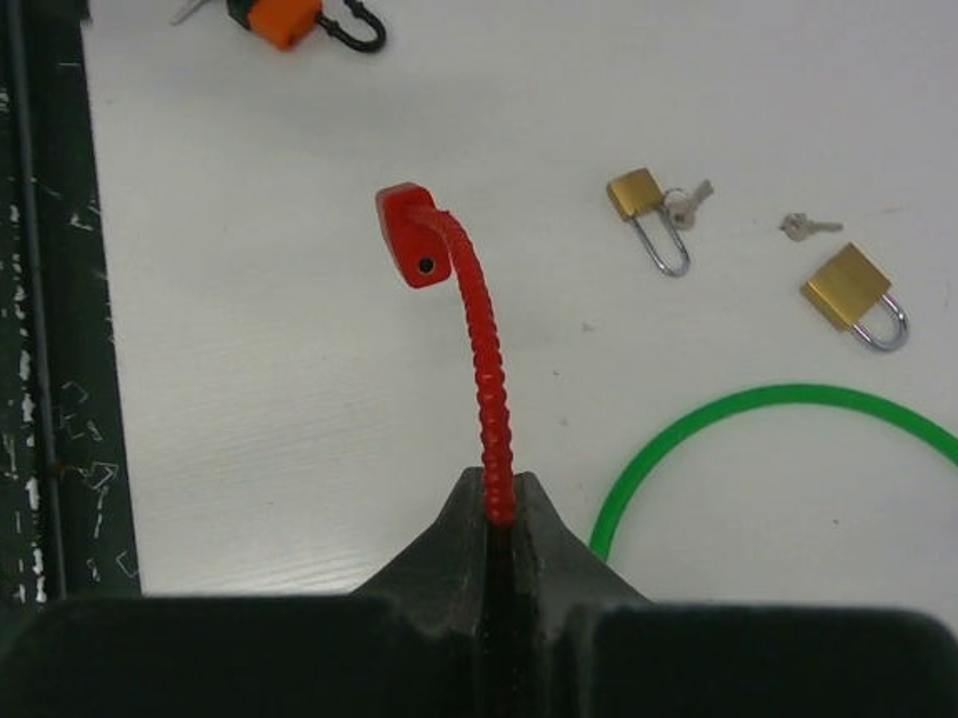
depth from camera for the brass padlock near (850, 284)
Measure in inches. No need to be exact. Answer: I'd say 16 in.
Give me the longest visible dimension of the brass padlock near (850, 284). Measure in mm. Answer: Best guess, 74 mm.
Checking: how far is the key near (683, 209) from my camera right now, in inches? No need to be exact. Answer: 17 in, roughly.
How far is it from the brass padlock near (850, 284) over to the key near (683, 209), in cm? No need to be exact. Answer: About 12 cm, straight-line.
